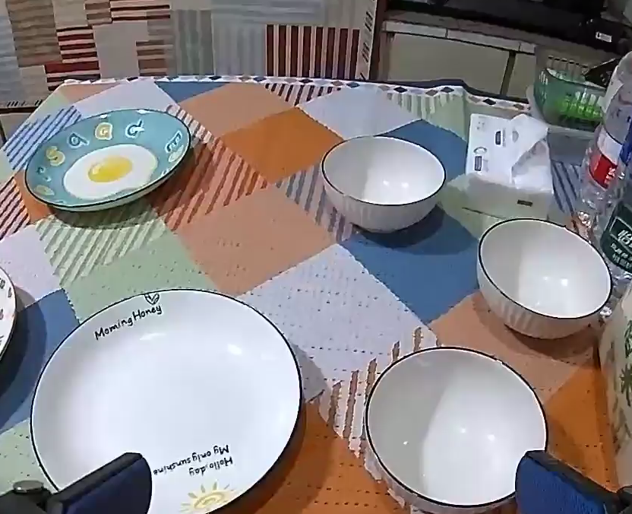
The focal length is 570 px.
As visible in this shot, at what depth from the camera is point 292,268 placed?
52.7cm

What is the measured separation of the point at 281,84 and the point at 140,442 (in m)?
0.58

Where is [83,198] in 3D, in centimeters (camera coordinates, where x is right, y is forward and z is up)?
(-26.0, 59.7, 7.1)

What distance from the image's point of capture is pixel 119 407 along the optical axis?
0.40 meters

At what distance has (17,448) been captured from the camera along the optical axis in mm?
380

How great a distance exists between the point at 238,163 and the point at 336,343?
0.28m

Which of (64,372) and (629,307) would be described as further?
(64,372)

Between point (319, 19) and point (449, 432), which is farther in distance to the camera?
point (319, 19)

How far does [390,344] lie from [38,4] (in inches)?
61.89

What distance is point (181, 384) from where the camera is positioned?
16.60 inches

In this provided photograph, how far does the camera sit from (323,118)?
72.9cm

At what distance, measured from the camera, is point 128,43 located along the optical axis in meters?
1.52

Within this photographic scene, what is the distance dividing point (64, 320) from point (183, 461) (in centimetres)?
19.3

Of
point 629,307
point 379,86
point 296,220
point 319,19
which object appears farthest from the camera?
point 319,19

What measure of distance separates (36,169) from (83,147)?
0.248 feet

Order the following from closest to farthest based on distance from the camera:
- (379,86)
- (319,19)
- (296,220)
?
(296,220) → (379,86) → (319,19)

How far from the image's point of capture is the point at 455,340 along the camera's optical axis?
0.47m

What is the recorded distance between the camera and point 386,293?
1.651 feet

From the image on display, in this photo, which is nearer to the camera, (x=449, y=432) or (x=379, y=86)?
(x=449, y=432)

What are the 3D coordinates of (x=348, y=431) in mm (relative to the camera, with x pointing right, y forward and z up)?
(23, 400, -128)

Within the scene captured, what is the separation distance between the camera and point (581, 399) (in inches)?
16.45

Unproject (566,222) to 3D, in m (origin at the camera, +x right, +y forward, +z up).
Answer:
(0.278, 0.587, 0.044)

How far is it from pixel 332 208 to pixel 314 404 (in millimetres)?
238
